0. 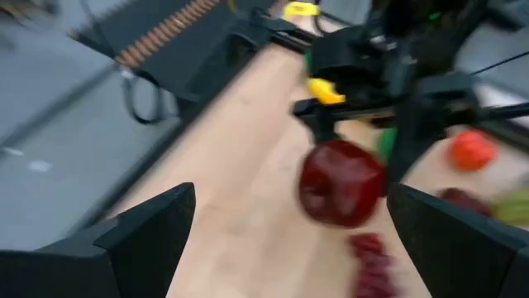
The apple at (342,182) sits 20 cm from the camera.
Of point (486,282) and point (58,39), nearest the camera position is point (486,282).
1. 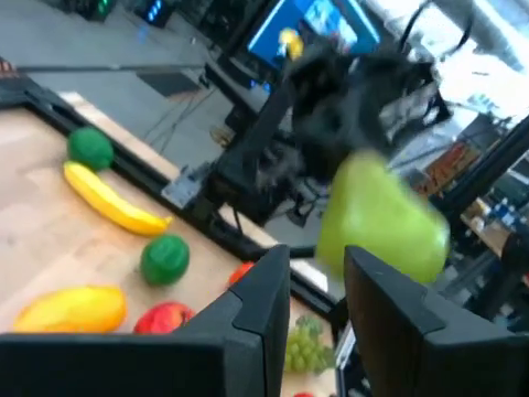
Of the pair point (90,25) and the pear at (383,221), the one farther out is point (90,25).
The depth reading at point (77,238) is 50 cm.
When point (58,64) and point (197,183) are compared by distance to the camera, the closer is point (197,183).
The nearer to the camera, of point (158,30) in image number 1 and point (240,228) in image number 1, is point (240,228) in image number 1.
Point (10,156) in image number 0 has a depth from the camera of 133 cm.
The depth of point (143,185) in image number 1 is 68 cm.
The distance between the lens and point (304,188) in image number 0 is 22 cm.
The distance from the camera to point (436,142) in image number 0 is 23 cm.
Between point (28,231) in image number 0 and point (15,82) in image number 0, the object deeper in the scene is point (15,82) in image number 0.
